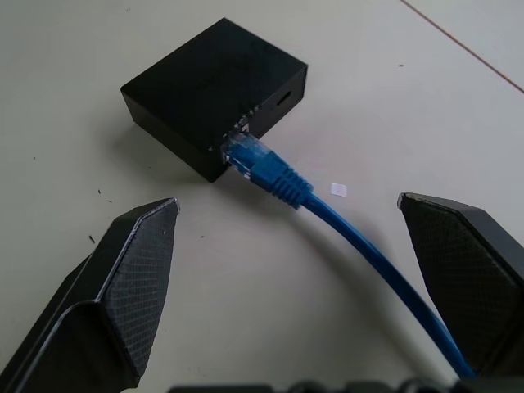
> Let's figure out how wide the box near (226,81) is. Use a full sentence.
The width of the box near (226,81) is 5.9 cm.
